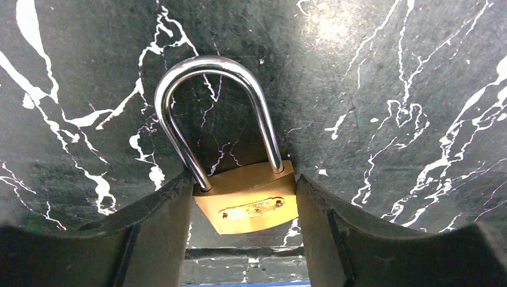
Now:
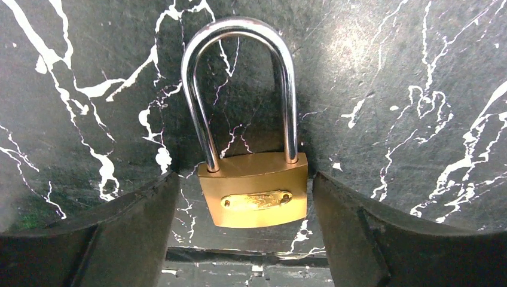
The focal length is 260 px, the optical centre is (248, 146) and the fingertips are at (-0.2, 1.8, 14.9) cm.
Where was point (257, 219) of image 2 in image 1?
[254, 225]
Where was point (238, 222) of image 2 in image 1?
[237, 229]
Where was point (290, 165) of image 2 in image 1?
[277, 175]
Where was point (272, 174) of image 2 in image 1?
[262, 185]
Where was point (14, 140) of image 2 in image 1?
[8, 168]
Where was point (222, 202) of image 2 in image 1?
[220, 215]
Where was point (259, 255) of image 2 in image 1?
[254, 248]
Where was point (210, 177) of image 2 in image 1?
[204, 195]
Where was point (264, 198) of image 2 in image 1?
[258, 206]
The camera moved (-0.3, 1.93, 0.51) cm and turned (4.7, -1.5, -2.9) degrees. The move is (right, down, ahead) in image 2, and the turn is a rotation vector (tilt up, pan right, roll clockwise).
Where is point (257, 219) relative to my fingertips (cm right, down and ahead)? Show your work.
Same point in image 1: (254, 225)
Lens distortion: small
Corrected for the turn = (254, 225) rotated by (-4.7, 1.5, 2.9) degrees = (256, 249)
Parallax in y = 249 - 219 = 30 px
Pixels from centre = 249 - 146 = 103 px
Depth = (focal length * move down - pixels from centre * move ahead) / parallax = (260 * 1.93 - 103 * 0.51) / 30 = (501.8 - 52.53) / 30 = 449.27 / 30 = 15.0 cm
Right of the camera = (x - centre x) * depth / focal length = (257 - 248) * 15.0 / 260 = 0.5 cm
Down from the camera = (y - centre y) * depth / focal length = (219 - 146) * 15.0 / 260 = 4.2 cm
Offset = (right, down, depth) - fingertips = (0.5, 4.2, 15.0) - (-0.2, 1.8, 14.9) = (0.7, 2.4, 0.1) cm
Between the fingers? maybe
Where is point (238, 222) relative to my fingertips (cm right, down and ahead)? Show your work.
Same point in image 1: (237, 229)
Lens distortion: small
Corrected for the turn = (237, 229) rotated by (-4.7, 1.5, 2.9) degrees = (239, 253)
Parallax in y = 253 - 222 = 31 px
Pixels from centre = 253 - 146 = 107 px
Depth = (focal length * move down - pixels from centre * move ahead) / parallax = (260 * 1.93 - 107 * 0.51) / 31 = (501.8 - 54.57) / 31 = 447.23 / 31 = 14.4 cm
Right of the camera = (x - centre x) * depth / focal length = (238 - 248) * 14.4 / 260 = -0.6 cm
Down from the camera = (y - centre y) * depth / focal length = (222 - 146) * 14.4 / 260 = 4.2 cm
Offset = (right, down, depth) - fingertips = (-0.6, 4.2, 14.4) - (-0.2, 1.8, 14.9) = (-0.4, 2.4, -0.5) cm
Between the fingers? maybe
